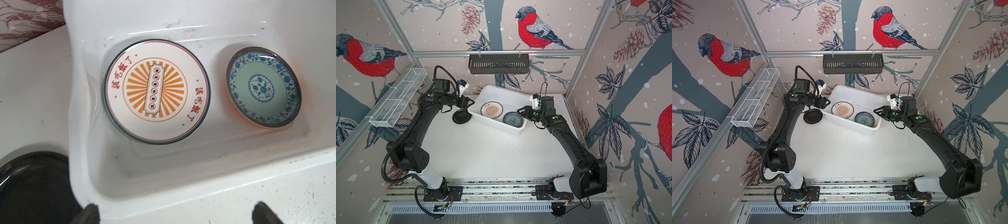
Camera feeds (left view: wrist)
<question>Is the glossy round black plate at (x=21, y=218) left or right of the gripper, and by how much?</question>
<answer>left: 20.7 cm</answer>
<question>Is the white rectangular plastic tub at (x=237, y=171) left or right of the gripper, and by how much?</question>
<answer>right: 6.7 cm</answer>
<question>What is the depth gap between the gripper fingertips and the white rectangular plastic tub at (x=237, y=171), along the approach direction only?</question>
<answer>10.9 cm</answer>
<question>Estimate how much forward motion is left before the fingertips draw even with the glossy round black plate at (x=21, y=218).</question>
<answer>13.6 cm</answer>
